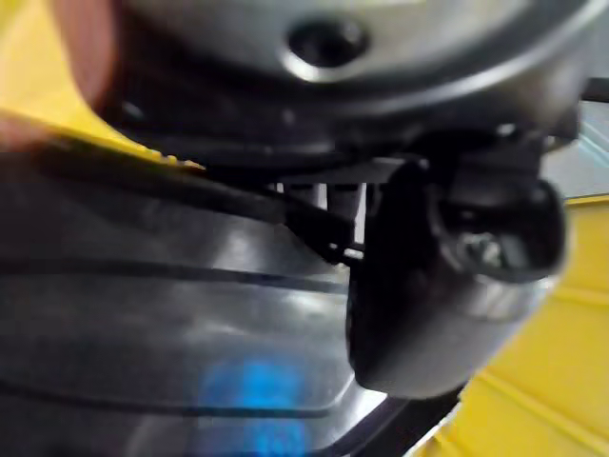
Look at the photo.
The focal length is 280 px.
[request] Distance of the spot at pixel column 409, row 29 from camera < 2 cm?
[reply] no
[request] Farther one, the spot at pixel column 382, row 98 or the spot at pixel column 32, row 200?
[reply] the spot at pixel column 32, row 200
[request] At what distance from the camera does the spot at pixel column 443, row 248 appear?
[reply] 4.7 cm
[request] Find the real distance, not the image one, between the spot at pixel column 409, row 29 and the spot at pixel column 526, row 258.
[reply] 4.0 cm
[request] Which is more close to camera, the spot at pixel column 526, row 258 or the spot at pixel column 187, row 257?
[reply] the spot at pixel column 526, row 258
